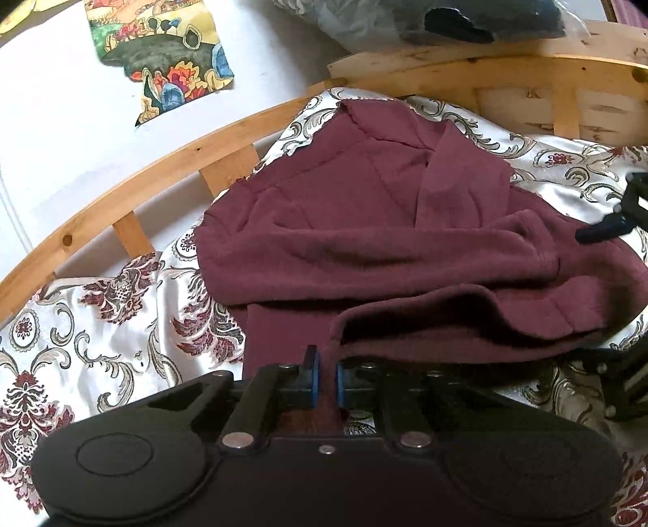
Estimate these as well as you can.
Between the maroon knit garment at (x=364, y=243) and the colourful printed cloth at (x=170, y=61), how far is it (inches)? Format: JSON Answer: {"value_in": 22}
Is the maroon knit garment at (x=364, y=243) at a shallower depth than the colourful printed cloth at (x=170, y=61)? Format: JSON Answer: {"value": true}
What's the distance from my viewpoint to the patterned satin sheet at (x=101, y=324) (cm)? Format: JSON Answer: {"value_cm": 36}
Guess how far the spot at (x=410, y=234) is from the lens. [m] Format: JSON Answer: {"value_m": 0.29}
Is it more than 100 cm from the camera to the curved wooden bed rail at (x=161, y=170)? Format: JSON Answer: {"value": false}
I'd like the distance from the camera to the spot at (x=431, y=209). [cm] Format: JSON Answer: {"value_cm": 33}
